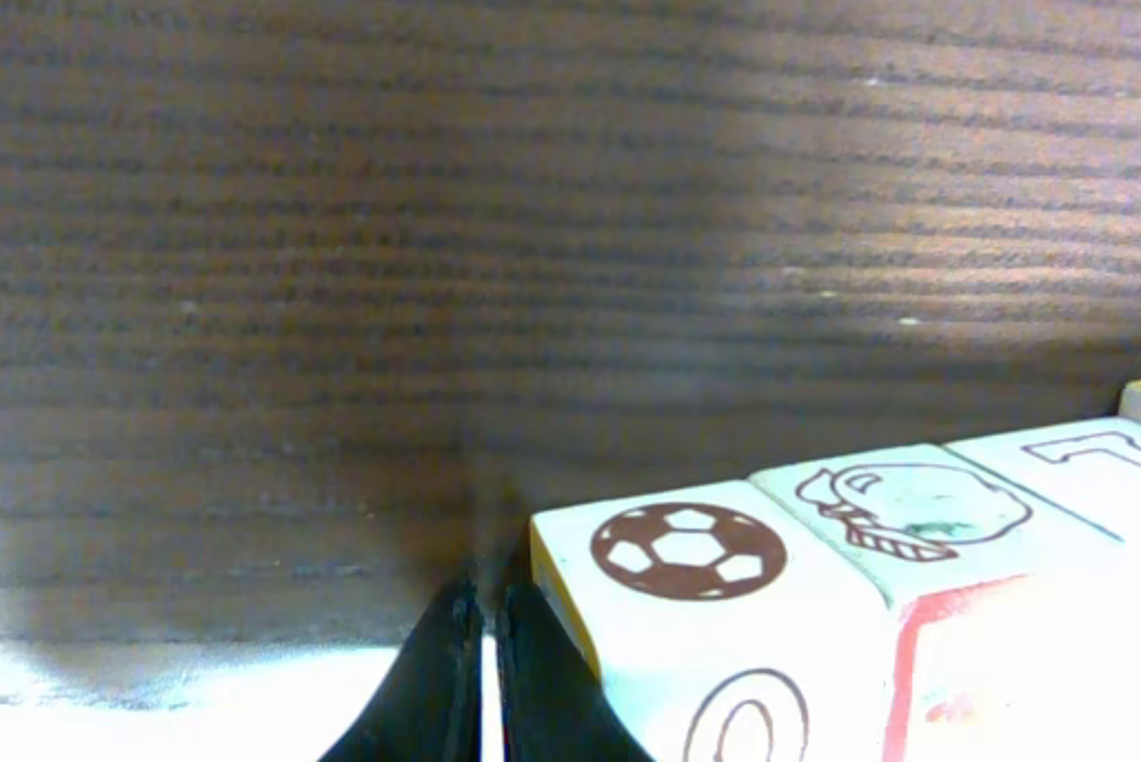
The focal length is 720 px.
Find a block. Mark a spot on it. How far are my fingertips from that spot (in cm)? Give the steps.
Where the fingertips would meet: pixel (483, 619), depth ≈ 9.5 cm
Block: pixel (724, 618), depth ≈ 7.4 cm
Forward = object depth − fingertip depth = 7.4 − 9.5 = -2.1 cm
Right of the fingertips ≈ 2.5 cm
Down from the fingertips ≈ -0.8 cm
Distance = √(forward² + right² + down²) = √((-2.1)² + 2.5² + (-0.8)²) = 3.4 cm
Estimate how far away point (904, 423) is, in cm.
10.2
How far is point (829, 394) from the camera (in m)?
0.098
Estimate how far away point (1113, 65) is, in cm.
9.3
